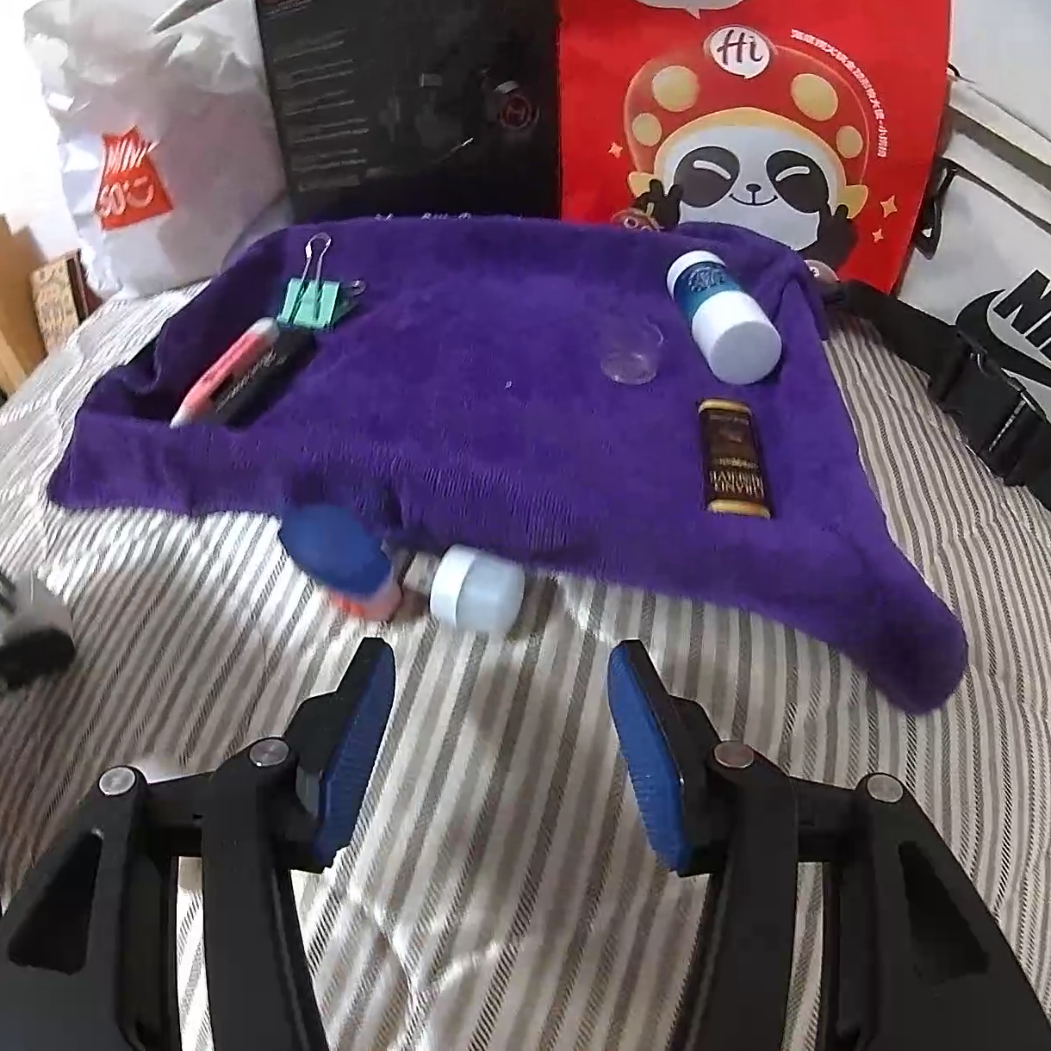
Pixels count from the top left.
Any idea how far the purple towel @ [491, 413] is from the small white-capped container @ [478, 590]? Answer in a sentence.
The segment joining the purple towel @ [491, 413] and the small white-capped container @ [478, 590] has a length of 0.094 metres.
Give me the depth of the small white-capped container @ [478, 590]. Answer in a sentence.
The small white-capped container @ [478, 590] lies at roughly 0.146 metres from the camera.
how wide the small white-capped container @ [478, 590] is? Answer in a sentence.
The physical width of the small white-capped container @ [478, 590] comes out to 0.026 metres.
